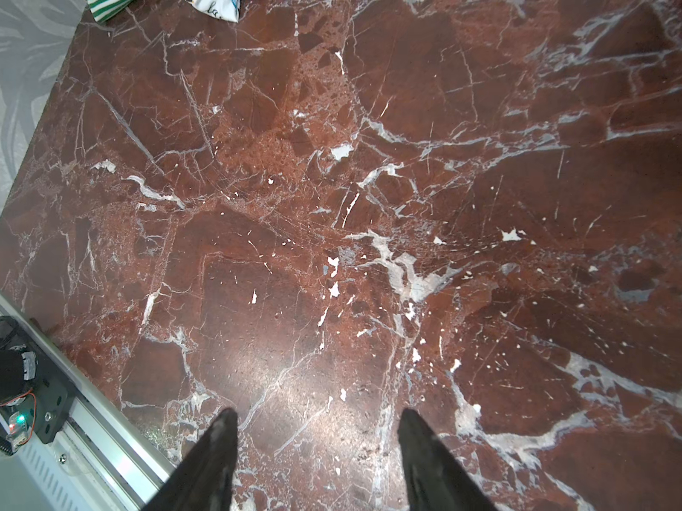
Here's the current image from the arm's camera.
Operator: How far back from the lens is point 515,360 in mm?
Robot: 214 mm.
Operator: How far does the camera sit from point 336,429 in mm?
Robot: 238 mm.
Operator: Please tell me the depth of point 215,258 as seen from the camera. I need it in mm.
Robot: 298 mm.
Operator: Out of point 564,265 and point 322,227, which one is the farther away?
Robot: Point 322,227.
Operator: I want to know how far point 515,360 is from point 279,90. I need it in mm.
Robot: 318 mm.
